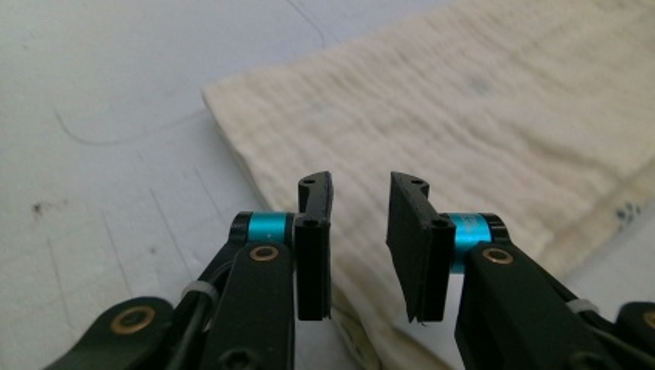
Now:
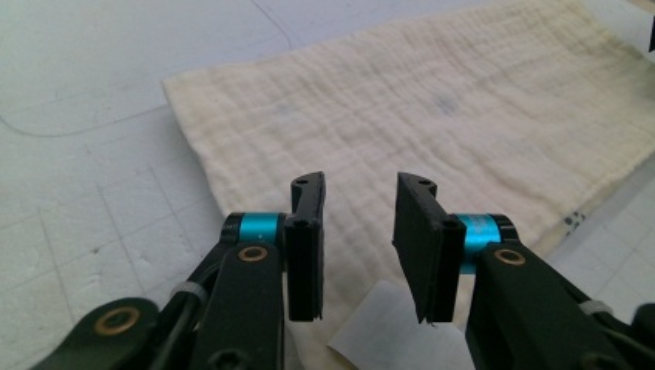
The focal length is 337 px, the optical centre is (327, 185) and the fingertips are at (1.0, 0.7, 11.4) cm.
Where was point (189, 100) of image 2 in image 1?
[228, 105]
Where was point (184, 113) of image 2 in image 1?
[225, 118]
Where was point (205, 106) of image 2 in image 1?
[243, 109]
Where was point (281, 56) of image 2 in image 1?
[311, 55]
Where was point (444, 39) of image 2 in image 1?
[468, 18]
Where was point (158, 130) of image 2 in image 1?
[202, 133]
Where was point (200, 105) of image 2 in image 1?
[238, 109]
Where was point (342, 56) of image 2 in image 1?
[369, 48]
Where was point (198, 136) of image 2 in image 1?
[240, 138]
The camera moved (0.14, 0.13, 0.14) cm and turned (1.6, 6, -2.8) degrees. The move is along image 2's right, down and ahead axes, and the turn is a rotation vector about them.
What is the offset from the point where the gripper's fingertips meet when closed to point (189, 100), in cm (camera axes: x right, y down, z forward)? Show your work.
Match in image 1: (228, 105)
Lens distortion: small
Without the rotation = (228, 105) rotated by (-1.6, -6, 2.8) degrees = (193, 106)
Parallax in y = 106 - 100 = 6 px, too small to triangulate
Estimated depth ≈ 14.9 cm
Right of the camera = (x - centre x) × depth / focal length = (189 - 327) × 14.9 / 337 = -6.1 cm
Down from the camera = (y - centre y) × depth / focal length = (100 - 185) × 14.9 / 337 = -3.8 cm
Offset = (right, down, depth) - fingertips = (-6.1, -3.8, 14.9) - (1.0, 0.7, 11.4) = (-7.1, -4.5, 3.5) cm
Between the fingers? no
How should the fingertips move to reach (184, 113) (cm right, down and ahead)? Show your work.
Match in image 1: (225, 118)
Lens distortion: small
Without the rotation = (225, 118) rotated by (-1.6, -6, 2.8) degrees = (189, 119)
Parallax in y = 119 - 113 = 6 px, too small to triangulate
Estimated depth ≈ 14.5 cm
Right of the camera = (x - centre x) × depth / focal length = (184 - 327) × 14.5 / 337 = -6.2 cm
Down from the camera = (y - centre y) × depth / focal length = (113 - 185) × 14.5 / 337 = -3.1 cm
Offset = (right, down, depth) - fingertips = (-6.2, -3.1, 14.5) - (1.0, 0.7, 11.4) = (-7.2, -3.8, 3.1) cm
Between the fingers? no
